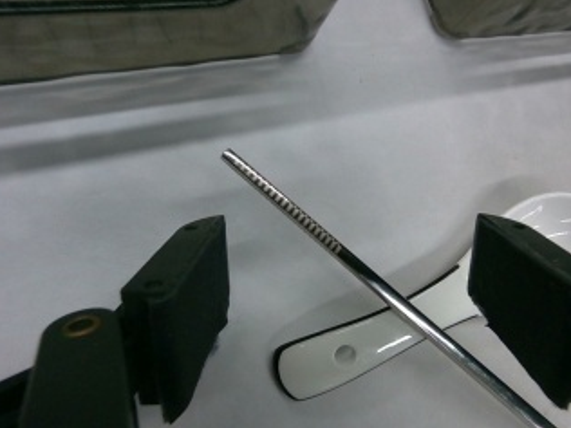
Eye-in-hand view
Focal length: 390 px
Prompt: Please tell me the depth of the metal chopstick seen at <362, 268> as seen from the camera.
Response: 12.5 cm

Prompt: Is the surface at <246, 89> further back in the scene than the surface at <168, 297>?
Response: yes

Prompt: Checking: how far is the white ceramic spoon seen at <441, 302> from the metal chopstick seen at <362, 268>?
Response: 3.1 cm

